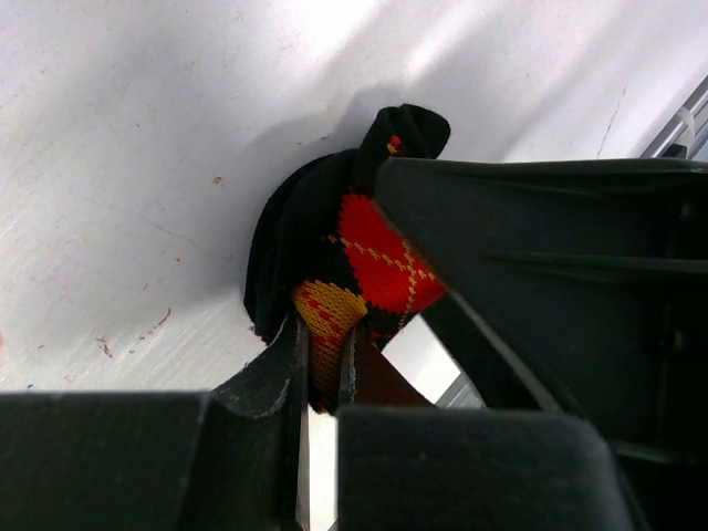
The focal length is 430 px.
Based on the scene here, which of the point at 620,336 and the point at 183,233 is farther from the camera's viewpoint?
the point at 183,233

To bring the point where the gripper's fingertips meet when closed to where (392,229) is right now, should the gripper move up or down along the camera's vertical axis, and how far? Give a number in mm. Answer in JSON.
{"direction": "up", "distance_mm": 29}

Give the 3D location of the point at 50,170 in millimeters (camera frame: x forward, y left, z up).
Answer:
(102, 72, 23)

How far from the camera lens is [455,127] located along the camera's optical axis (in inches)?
7.24

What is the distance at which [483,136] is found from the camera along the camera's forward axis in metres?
0.198

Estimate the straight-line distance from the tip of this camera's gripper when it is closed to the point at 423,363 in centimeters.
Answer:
13.3

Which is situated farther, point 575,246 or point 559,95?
point 559,95

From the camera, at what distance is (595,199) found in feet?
0.348

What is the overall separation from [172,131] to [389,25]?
0.079 meters

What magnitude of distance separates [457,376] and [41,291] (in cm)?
26.0

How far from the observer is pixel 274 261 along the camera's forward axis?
0.461 feet

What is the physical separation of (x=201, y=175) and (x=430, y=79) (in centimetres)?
9.3

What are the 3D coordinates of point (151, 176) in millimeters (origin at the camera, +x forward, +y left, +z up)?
(117, 55, 25)

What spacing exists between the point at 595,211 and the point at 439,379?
20.7 centimetres

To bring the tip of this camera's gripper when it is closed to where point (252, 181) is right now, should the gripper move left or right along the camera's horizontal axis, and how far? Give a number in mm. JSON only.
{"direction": "left", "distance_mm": 26}

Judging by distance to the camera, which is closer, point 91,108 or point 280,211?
point 91,108

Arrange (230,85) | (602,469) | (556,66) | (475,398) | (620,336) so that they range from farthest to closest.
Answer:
(475,398) → (556,66) → (230,85) → (620,336) → (602,469)

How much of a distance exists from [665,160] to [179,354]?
151 millimetres

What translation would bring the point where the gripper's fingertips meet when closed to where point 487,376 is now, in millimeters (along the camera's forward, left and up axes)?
(26, -61, -26)

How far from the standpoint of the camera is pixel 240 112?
0.408 ft

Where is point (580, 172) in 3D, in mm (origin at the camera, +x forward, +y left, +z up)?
(102, -54, 23)

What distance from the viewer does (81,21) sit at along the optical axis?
93mm

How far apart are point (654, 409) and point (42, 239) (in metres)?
0.150

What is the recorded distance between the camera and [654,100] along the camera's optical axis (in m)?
0.298

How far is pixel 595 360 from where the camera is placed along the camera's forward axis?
0.097 m

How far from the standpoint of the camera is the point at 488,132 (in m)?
0.199

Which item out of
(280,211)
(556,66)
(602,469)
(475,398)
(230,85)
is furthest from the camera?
(475,398)
